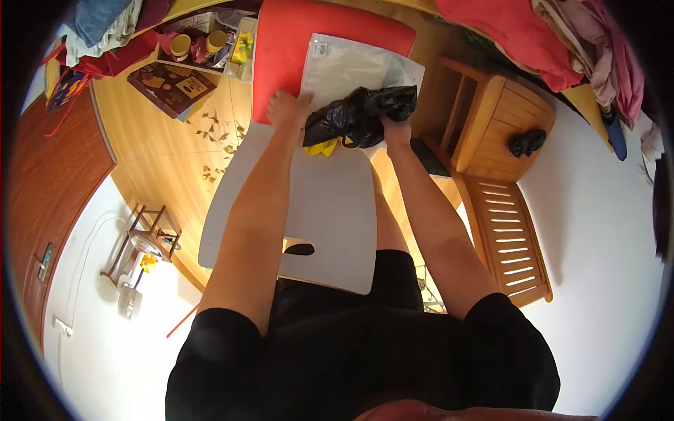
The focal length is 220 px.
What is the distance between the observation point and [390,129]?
0.47m

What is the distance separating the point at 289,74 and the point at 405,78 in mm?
286

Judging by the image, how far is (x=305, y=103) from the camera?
446 millimetres

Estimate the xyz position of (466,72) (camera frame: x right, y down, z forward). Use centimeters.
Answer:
(48.0, -51.7, 59.8)

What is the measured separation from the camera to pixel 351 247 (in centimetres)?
42.1

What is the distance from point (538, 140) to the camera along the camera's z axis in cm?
54.2

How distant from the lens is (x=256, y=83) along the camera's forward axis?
46.6cm

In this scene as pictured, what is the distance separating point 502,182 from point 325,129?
75.0cm

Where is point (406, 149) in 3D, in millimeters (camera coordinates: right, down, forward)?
(141, -124, 432)

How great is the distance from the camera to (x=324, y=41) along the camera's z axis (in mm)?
384

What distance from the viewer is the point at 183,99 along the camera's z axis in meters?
0.61

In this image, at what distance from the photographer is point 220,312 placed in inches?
7.18

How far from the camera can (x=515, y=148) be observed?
1.783ft

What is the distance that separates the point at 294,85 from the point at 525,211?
0.97 metres

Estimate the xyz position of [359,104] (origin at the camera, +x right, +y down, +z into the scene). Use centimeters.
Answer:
(4.9, -25.3, 48.2)
